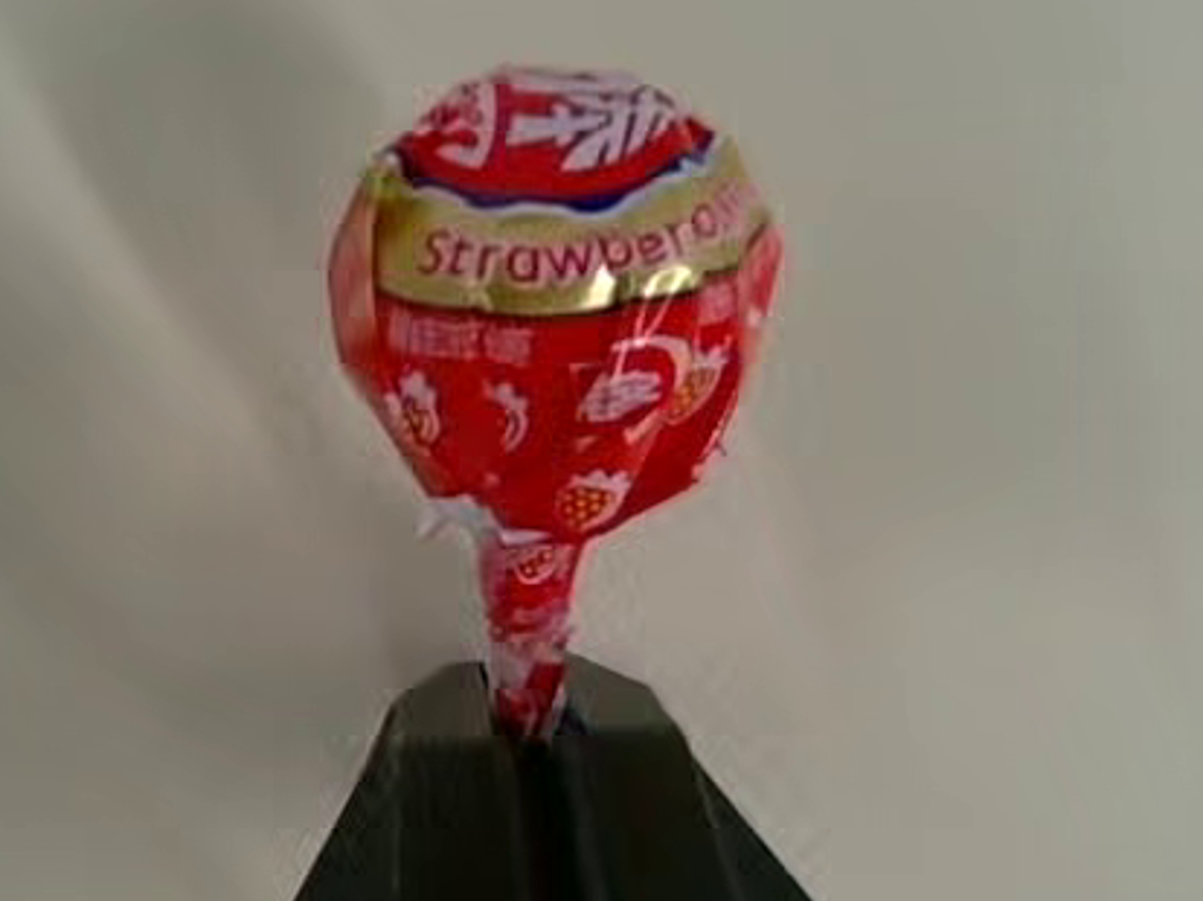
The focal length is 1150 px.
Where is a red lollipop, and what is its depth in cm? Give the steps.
Position in the image: (550, 306)
Endpoints: (335, 236), (702, 476)
Size in the image = √((702 - 335)² + (476 - 236)²) = 439 px
True size ≈ 2.8 cm
Distance from the camera = focal length × true size / size in the image = 1150 × 2.8 / 439 = 7.3 cm
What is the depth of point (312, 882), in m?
0.07
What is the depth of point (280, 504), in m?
0.10
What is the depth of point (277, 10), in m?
0.10
